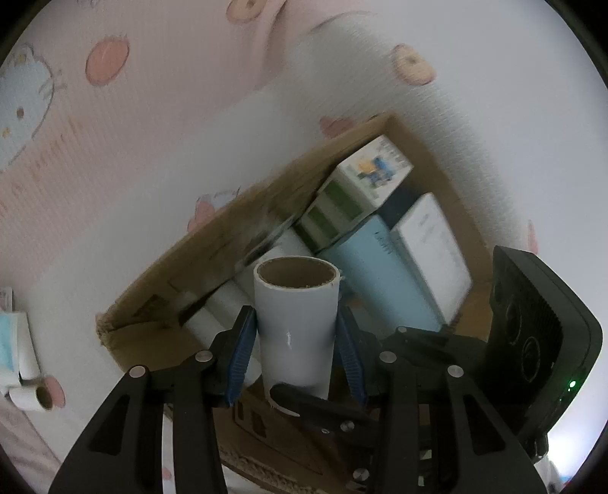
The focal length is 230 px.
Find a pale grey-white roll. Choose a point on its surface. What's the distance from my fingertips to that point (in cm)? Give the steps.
Where the fingertips would meet: at (299, 313), depth ≈ 13.1 cm
Pale grey-white roll: at (295, 327), depth ≈ 10.5 cm
Forward = object depth - fingertip depth = 10.5 - 13.1 = -2.6 cm
Right of the fingertips ≈ -0.2 cm
Down from the fingertips ≈ 0.0 cm
Straight-line distance = √(forward² + right² + down²) = √((-2.6)² + (-0.2)² + 0.0²) = 2.6 cm
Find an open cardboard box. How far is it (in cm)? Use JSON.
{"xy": [152, 289], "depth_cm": 11.0}
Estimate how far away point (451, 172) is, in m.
0.203
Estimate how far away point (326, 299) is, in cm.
10.7
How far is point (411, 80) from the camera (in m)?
0.181
